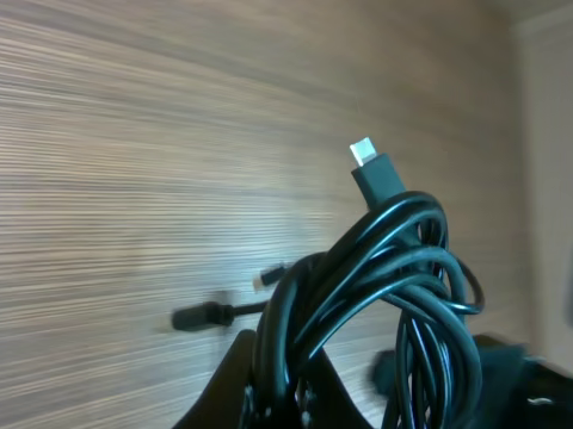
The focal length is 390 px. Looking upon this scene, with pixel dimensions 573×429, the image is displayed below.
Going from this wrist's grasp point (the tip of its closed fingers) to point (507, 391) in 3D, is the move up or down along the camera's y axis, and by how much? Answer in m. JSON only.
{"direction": "down", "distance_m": 0.043}

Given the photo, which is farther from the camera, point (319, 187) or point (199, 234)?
point (319, 187)

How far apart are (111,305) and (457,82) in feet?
1.782

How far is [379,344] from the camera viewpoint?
1.354 feet

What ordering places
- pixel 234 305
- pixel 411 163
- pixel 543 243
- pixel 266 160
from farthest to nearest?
pixel 543 243 → pixel 411 163 → pixel 266 160 → pixel 234 305

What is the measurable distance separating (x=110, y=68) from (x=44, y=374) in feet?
0.646

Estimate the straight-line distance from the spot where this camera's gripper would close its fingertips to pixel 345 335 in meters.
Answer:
0.305

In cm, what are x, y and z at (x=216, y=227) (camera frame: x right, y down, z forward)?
(-5.4, 1.0, 30.0)

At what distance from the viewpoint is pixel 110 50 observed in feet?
0.848

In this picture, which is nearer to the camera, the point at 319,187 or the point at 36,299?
the point at 36,299

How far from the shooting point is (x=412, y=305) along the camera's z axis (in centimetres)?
11.2

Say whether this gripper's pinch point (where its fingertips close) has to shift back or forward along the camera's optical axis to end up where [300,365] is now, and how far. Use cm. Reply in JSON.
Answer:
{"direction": "back", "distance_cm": 1.9}

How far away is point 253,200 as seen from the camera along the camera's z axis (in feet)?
1.060

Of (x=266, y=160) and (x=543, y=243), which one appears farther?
(x=543, y=243)

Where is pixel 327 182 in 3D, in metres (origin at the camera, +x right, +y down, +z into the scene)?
(0.040, -0.031, 0.380)

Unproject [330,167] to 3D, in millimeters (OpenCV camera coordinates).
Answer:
(43, -47, 384)

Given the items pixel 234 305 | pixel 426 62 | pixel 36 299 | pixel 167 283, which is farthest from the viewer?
pixel 426 62

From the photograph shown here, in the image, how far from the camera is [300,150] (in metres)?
0.360

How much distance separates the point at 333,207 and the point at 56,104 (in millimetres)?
247

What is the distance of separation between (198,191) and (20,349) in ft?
0.488

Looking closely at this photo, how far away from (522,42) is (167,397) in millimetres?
832

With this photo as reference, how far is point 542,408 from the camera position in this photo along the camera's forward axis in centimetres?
16.2

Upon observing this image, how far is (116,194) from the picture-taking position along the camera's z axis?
25.4 centimetres

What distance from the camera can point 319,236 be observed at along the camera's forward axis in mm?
368

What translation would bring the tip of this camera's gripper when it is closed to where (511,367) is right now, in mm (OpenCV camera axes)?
(100, 33, 73)

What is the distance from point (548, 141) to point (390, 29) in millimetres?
424

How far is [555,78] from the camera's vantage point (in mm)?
691
